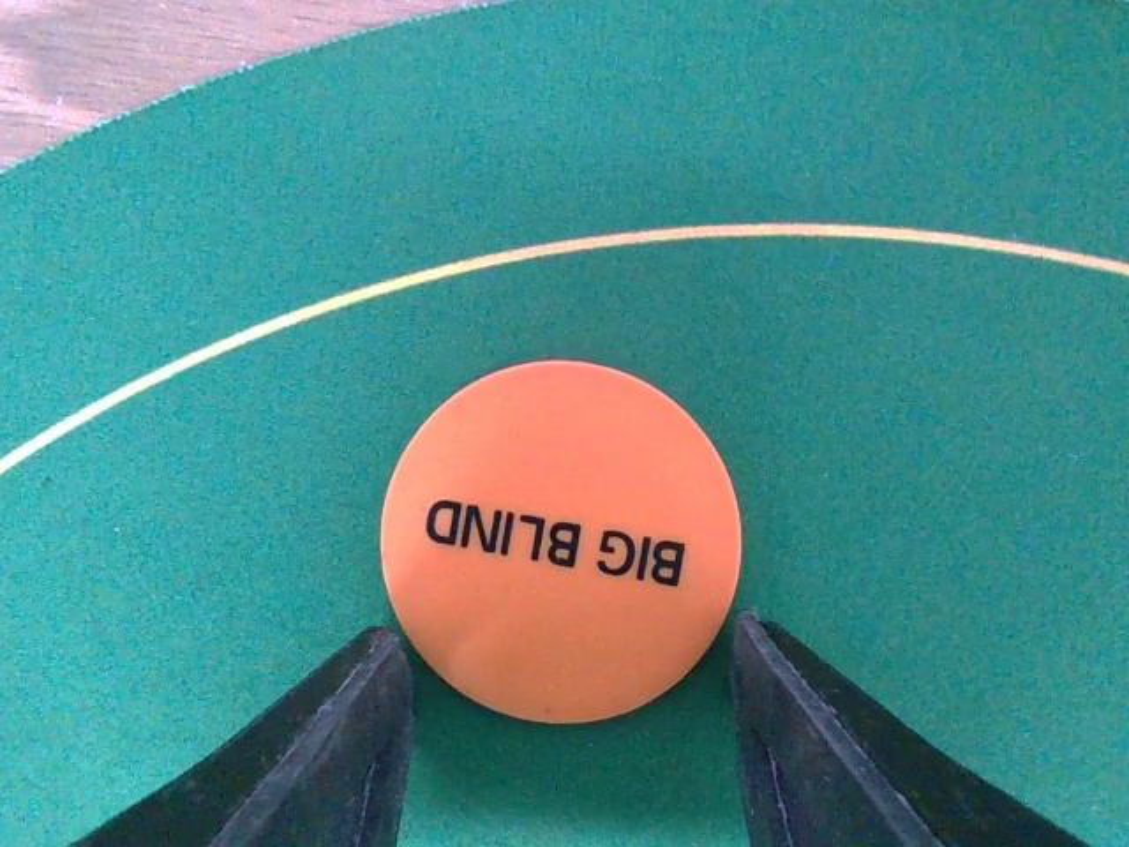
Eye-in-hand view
object width the orange disc: 4.8 centimetres.
range to the orange disc: 9.4 centimetres.
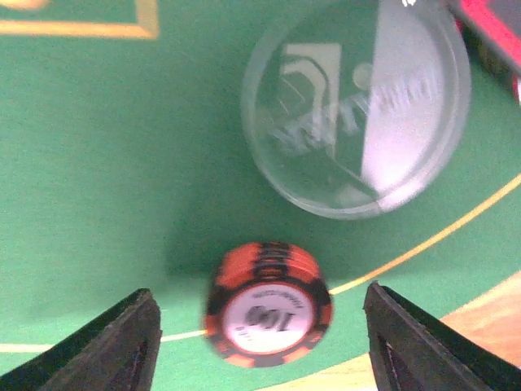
object width the chip near x=269, y=315: 3.7 centimetres.
range to the chip near x=269, y=315: 9.4 centimetres.
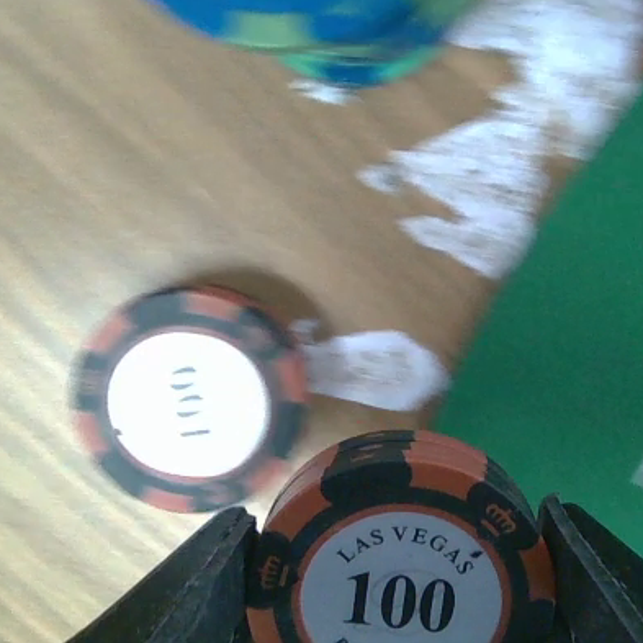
range to the chip near x=190, y=380: 10.8 centimetres.
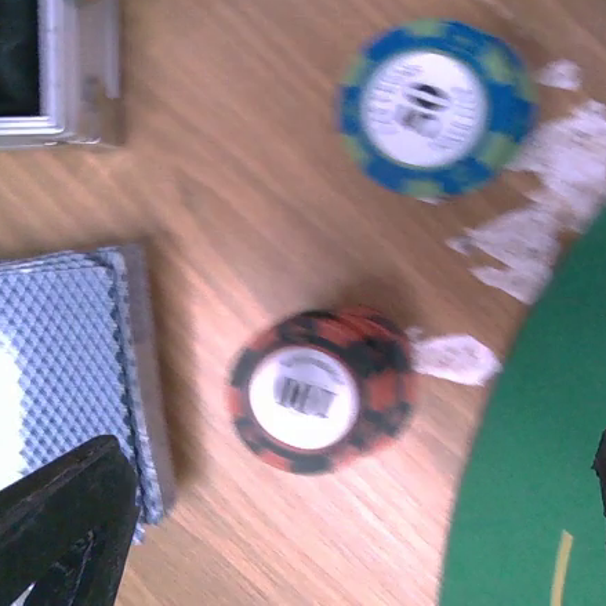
range to the blue disc near x=436, y=95: 12.2 centimetres.
